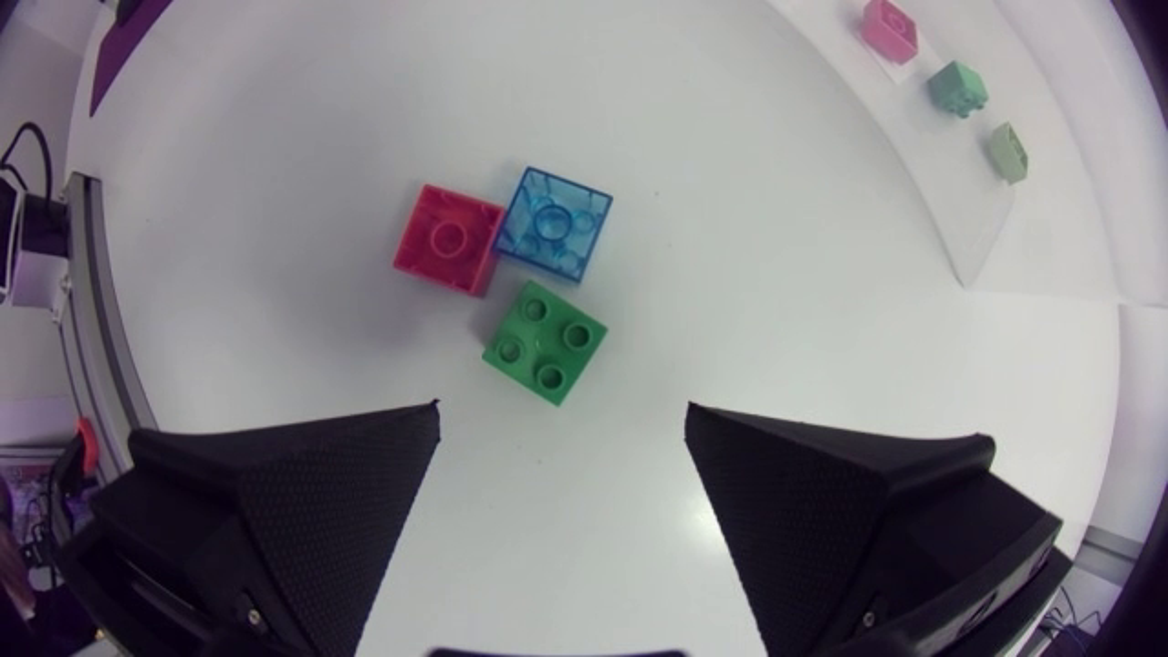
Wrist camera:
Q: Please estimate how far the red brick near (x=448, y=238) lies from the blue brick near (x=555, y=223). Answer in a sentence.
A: The red brick near (x=448, y=238) and the blue brick near (x=555, y=223) are 38 millimetres apart.
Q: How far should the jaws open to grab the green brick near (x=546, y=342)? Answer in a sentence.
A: The green brick near (x=546, y=342) is roughly 31 millimetres across.
